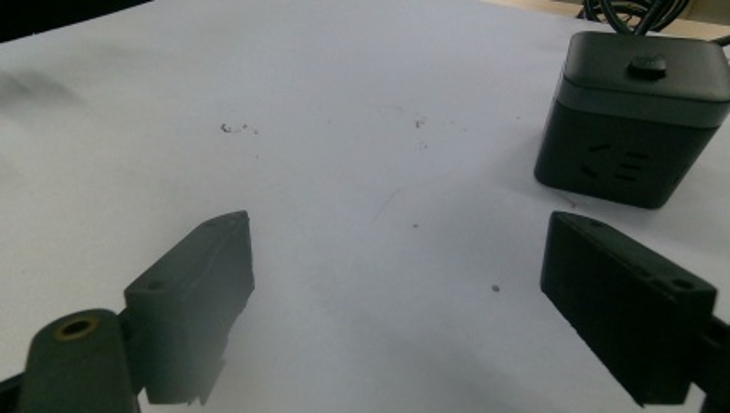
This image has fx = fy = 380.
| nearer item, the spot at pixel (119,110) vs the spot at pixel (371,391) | The spot at pixel (371,391) |
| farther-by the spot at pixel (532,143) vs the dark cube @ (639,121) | 6.5 cm |
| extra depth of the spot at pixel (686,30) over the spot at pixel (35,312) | 18.4 cm |
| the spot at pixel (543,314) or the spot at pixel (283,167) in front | The spot at pixel (543,314) |
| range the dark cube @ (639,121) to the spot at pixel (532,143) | 6.7 cm |
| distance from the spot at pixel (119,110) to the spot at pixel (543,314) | 31.8 cm |
